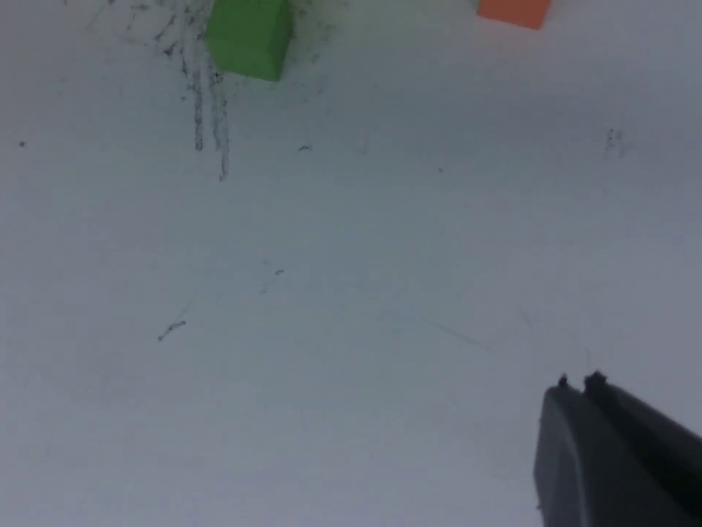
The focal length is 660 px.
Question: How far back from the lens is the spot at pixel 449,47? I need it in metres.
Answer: 0.366 metres

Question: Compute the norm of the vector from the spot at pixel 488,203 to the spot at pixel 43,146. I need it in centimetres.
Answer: 24.8 centimetres

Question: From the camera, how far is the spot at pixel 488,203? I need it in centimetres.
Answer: 34.5 centimetres

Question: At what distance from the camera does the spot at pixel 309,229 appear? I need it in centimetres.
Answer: 34.9 centimetres

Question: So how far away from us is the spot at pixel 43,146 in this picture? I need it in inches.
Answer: 14.6 inches

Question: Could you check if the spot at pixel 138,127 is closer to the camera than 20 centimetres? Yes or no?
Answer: no

